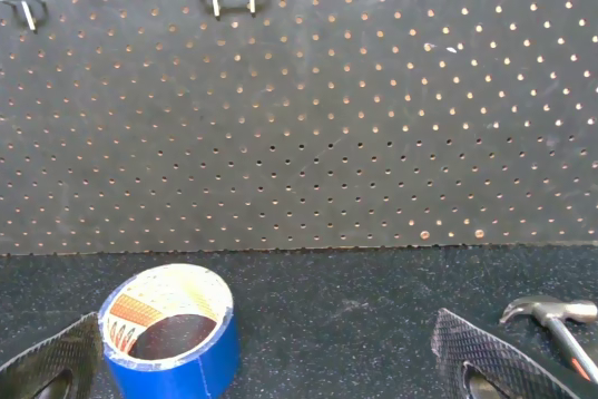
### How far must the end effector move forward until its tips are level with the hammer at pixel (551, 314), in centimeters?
The hammer at pixel (551, 314): 12.4cm.

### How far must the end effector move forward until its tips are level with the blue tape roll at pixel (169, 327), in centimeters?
The blue tape roll at pixel (169, 327): 13.6cm.

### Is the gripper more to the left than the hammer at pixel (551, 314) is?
Yes

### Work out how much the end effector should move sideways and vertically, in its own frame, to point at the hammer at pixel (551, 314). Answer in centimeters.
It's 20.4cm to the right and 12.2cm down in the gripper's frame.

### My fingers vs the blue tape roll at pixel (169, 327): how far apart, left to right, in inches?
Estimate: 3.2in to the left.

